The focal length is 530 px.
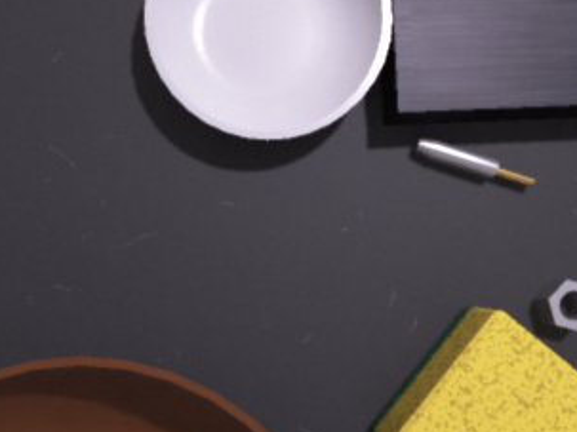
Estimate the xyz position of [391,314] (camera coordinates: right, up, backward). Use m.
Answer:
(0.044, -0.043, -0.233)

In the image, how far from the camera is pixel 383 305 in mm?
233

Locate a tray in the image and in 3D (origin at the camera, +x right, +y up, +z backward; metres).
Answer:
(530, 19), at (0.103, 0.083, -0.249)

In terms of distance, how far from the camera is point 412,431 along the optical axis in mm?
200

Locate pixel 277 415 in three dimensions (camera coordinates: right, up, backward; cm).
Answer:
(-0.5, -8.5, -22.2)

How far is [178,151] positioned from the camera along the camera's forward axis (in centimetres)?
22.8

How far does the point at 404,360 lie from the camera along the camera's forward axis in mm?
231

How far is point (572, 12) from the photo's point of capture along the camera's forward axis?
0.826ft

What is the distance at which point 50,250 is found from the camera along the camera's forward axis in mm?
218

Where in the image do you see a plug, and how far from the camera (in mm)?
[467,160], 235 mm

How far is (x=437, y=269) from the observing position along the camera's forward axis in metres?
0.237

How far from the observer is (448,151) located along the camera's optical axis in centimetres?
23.4
